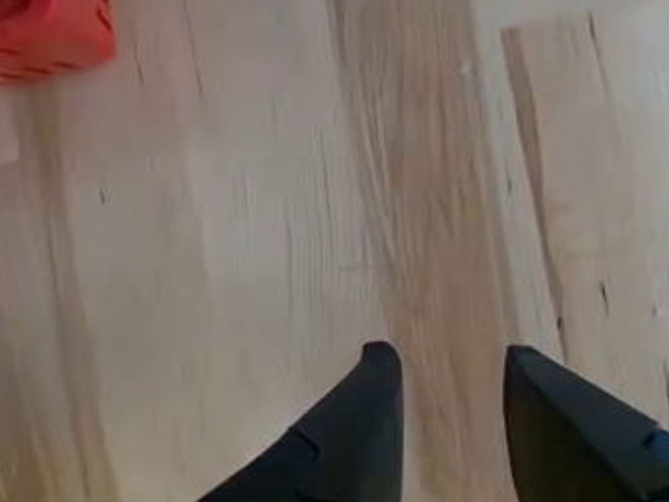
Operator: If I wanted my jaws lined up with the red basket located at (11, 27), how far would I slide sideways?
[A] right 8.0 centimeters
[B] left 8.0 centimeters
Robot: [B] left 8.0 centimeters
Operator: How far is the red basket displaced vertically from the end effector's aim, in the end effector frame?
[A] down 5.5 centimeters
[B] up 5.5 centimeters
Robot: [B] up 5.5 centimeters
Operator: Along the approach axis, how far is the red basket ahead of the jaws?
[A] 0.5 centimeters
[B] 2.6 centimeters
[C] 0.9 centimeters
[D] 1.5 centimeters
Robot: [B] 2.6 centimeters
